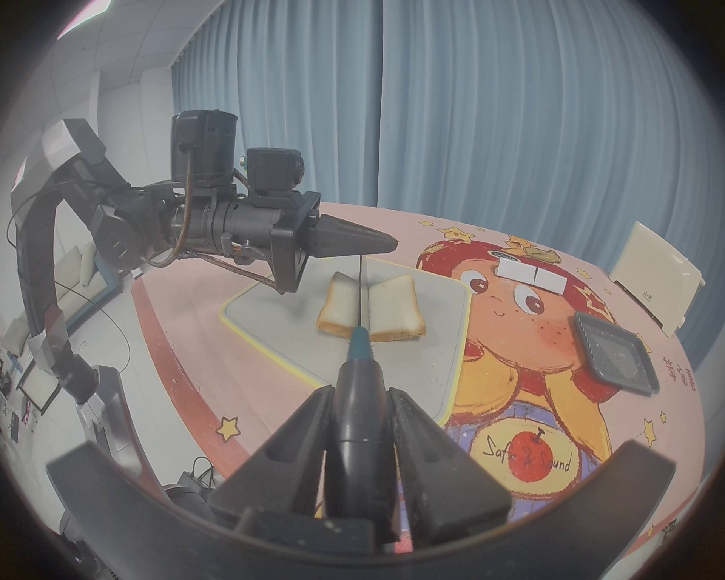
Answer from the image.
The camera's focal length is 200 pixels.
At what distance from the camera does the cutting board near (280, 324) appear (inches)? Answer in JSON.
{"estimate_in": 7.4}
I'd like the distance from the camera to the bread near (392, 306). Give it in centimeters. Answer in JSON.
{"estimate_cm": 19.0}
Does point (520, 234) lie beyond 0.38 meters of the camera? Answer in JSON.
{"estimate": true}
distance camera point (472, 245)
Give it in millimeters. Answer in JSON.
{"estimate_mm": 351}
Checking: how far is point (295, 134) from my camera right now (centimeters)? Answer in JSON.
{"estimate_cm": 103.5}
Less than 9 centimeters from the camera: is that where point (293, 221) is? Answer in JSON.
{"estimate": false}
